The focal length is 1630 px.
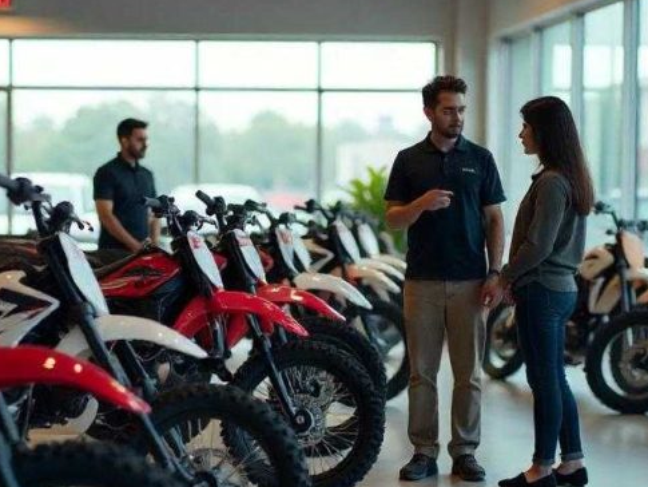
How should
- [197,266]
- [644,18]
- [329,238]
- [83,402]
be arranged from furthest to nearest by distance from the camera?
[644,18] > [329,238] > [197,266] > [83,402]

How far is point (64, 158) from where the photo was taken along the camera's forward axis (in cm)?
1652

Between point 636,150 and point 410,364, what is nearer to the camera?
point 410,364

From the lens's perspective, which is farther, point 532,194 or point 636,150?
point 636,150

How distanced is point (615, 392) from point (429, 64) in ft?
28.5

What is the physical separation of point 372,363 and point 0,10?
411 inches

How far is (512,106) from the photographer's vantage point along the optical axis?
641 inches

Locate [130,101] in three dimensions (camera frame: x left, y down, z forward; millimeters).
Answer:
(1960, -1441, 16493)

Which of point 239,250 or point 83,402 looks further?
point 239,250

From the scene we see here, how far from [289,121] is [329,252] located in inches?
305

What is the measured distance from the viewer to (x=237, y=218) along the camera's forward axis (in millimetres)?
6079

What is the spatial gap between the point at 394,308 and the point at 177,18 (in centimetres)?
813

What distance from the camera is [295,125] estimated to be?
55.3 feet

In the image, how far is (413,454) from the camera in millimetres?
6604

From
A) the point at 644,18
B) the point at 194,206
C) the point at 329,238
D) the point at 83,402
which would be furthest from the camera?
the point at 194,206

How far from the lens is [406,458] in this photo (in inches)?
269

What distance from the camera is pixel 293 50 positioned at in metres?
16.6

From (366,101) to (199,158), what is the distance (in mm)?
1811

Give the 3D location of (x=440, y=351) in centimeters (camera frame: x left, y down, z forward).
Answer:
(-45, 42, 635)

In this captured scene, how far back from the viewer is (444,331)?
20.6 feet

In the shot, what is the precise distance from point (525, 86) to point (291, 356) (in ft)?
35.5

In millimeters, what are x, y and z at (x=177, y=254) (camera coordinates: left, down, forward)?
(489, 38, 5426)

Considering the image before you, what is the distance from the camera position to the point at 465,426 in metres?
6.30
